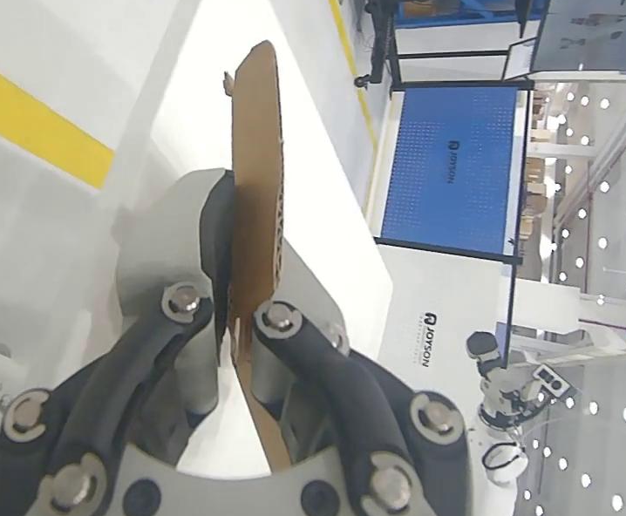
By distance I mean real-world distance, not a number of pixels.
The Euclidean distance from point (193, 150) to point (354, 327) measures 58 centimetres.
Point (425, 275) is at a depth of 353 centimetres.
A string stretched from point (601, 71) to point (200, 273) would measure 331 centimetres.
